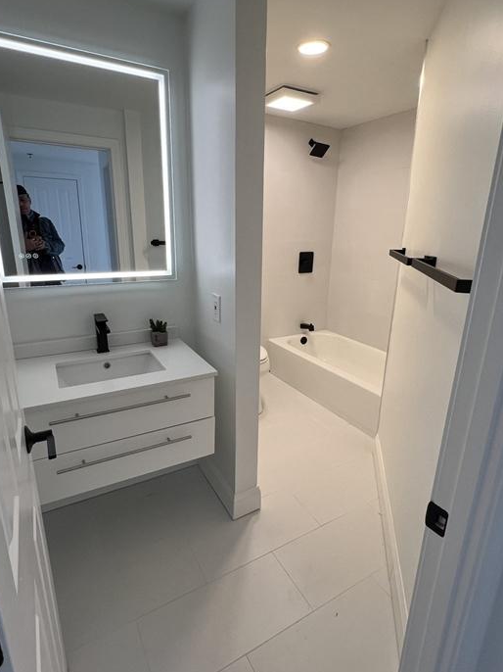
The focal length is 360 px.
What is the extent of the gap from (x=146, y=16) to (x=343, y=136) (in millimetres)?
2252

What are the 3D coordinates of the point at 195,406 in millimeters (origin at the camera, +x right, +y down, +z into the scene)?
(-246, 306, 1591)

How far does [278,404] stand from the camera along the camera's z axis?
2992mm

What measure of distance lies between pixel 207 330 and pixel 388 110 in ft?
7.76

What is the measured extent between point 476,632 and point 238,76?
1.68m

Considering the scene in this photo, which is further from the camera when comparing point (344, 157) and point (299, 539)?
point (344, 157)

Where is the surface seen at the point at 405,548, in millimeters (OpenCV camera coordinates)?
(596, 819, 1406)

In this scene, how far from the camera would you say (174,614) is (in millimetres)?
1372

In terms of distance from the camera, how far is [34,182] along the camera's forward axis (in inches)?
61.4

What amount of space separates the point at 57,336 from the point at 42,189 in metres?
0.66

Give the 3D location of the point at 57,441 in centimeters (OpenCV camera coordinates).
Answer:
(-71, 39, 134)

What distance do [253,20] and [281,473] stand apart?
213 cm

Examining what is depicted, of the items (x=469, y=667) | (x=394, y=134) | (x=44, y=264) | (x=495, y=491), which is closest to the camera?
(x=495, y=491)

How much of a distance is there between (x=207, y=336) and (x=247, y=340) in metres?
0.34

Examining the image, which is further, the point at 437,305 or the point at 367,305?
the point at 367,305

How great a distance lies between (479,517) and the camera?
61 centimetres

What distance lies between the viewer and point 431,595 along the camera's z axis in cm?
72

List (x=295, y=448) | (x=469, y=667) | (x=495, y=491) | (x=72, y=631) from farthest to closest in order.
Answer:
(x=295, y=448) → (x=72, y=631) → (x=469, y=667) → (x=495, y=491)

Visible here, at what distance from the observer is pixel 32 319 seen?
1674 millimetres

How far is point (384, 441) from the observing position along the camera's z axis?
215 cm

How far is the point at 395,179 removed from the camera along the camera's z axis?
117 inches

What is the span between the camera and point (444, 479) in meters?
0.67
